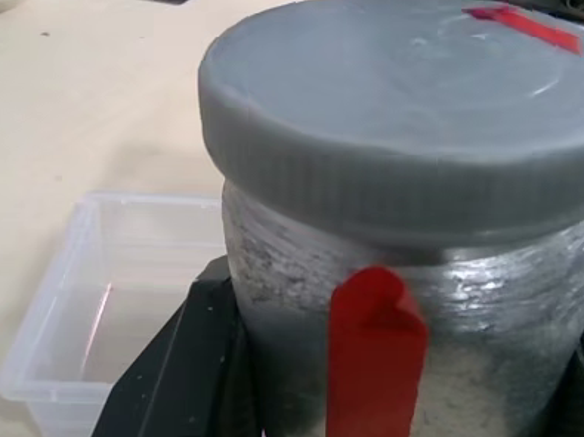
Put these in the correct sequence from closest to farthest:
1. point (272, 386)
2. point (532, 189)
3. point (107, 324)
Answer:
point (532, 189)
point (272, 386)
point (107, 324)

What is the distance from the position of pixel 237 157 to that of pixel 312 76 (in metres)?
0.012

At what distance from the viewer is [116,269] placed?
269mm

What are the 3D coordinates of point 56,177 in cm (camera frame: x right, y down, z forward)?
(-13.0, -2.2, 33.6)

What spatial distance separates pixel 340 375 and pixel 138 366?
0.024 m

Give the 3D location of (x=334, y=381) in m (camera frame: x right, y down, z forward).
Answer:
(0.004, 0.017, 0.061)

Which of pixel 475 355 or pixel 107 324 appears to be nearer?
pixel 475 355

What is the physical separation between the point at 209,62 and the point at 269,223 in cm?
1.9

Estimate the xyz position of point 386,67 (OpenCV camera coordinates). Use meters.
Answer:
(0.010, -0.017, 0.064)

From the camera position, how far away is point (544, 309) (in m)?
0.059

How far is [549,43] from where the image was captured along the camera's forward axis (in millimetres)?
69

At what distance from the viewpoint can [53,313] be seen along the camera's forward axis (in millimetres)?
206

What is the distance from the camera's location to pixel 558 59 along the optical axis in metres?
0.065

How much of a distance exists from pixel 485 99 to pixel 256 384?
0.045 m

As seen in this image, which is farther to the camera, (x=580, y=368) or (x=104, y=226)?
(x=104, y=226)

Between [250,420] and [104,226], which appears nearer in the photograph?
[250,420]

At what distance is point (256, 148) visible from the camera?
0.057 m

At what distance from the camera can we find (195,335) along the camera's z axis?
0.230ft

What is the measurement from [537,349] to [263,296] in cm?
3.0

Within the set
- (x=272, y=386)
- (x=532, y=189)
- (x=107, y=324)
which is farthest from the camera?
(x=107, y=324)

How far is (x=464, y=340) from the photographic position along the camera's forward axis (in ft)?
0.191

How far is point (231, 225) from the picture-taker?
0.220ft
